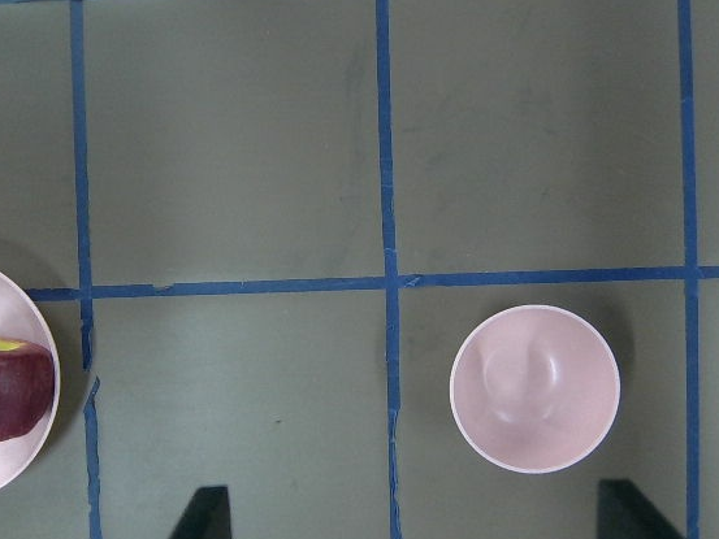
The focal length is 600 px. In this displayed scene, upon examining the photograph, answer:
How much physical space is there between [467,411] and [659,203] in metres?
0.22

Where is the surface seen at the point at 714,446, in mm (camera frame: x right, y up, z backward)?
(279, -139, -469)

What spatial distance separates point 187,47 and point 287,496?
0.36 m

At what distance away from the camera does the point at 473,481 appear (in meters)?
0.48

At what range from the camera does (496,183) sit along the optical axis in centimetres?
47.0

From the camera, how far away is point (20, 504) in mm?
483

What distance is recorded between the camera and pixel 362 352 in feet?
1.56

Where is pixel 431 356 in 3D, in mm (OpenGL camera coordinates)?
(56, -69, -475)

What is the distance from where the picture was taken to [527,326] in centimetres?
46.2

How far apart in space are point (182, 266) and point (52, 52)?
196 mm

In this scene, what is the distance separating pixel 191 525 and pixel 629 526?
92mm

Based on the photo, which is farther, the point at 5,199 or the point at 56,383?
the point at 5,199

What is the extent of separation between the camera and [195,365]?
0.48 meters

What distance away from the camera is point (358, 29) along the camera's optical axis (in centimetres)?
47.0

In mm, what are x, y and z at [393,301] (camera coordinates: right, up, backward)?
(27, -26, -474)

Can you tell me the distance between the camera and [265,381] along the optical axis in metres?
0.48

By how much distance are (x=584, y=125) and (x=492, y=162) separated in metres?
0.08

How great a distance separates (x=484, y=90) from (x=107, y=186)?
304mm

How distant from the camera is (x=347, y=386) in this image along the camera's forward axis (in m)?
0.47
